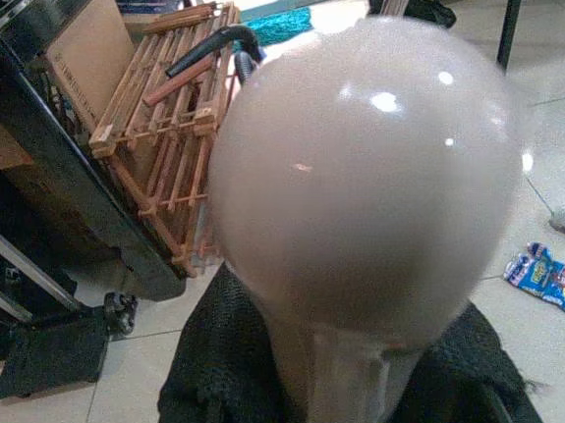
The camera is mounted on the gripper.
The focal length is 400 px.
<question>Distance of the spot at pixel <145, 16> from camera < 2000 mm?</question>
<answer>yep</answer>
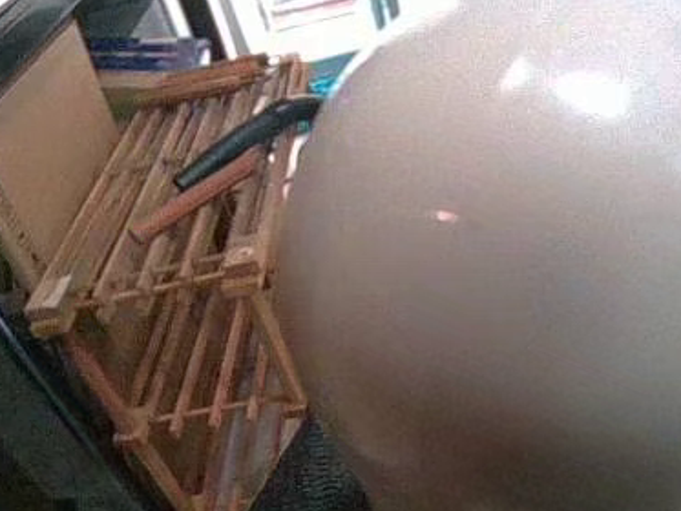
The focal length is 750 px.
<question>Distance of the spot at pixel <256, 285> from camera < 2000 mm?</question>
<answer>yep</answer>
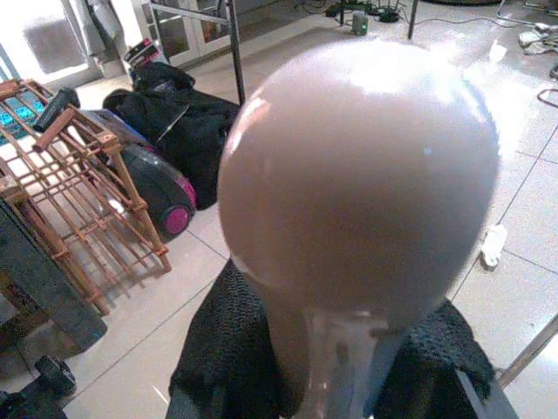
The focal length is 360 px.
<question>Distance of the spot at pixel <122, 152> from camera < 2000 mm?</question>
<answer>yep</answer>
